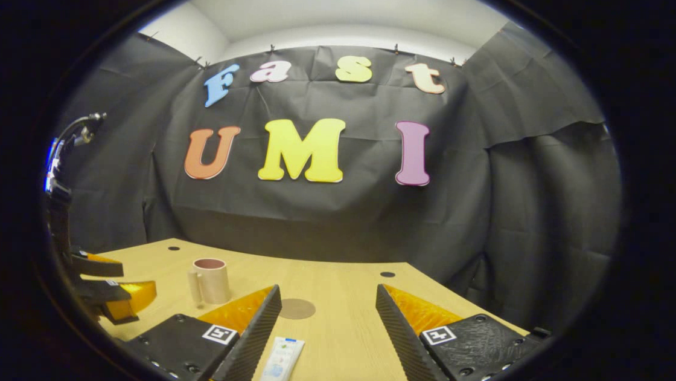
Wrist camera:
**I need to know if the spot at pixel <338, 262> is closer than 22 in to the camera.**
Nope

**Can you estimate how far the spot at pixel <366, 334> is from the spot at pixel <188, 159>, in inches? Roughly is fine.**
46 in

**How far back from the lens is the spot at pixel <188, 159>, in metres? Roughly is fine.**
0.83 m

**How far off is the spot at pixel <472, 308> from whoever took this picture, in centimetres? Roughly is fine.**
31 cm

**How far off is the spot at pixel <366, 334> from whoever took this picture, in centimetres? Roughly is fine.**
27 cm

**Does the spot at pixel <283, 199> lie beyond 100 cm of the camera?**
Nope

